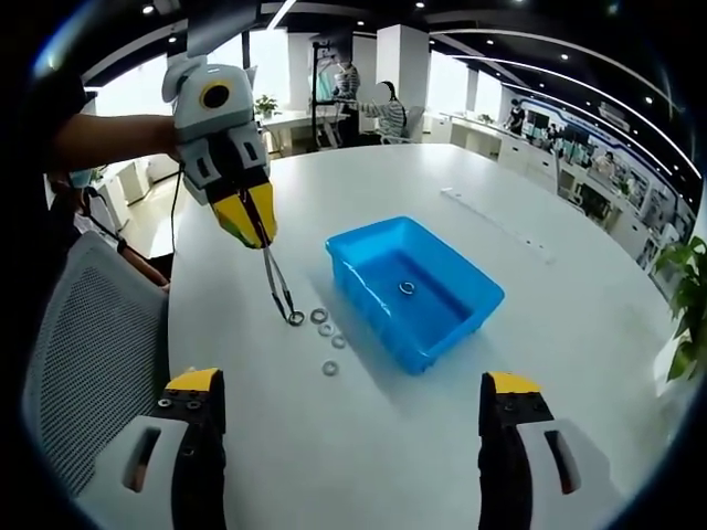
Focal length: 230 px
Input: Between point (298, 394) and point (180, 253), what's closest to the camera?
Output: point (298, 394)
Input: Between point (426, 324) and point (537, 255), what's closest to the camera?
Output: point (426, 324)
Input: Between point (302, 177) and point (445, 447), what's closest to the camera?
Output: point (445, 447)
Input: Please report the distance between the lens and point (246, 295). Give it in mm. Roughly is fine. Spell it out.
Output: two hundred sixty-one millimetres
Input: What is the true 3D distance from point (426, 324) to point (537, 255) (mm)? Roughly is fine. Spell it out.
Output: two hundred ninety-one millimetres
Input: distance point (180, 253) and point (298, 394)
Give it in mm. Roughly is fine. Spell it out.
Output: three hundred nineteen millimetres
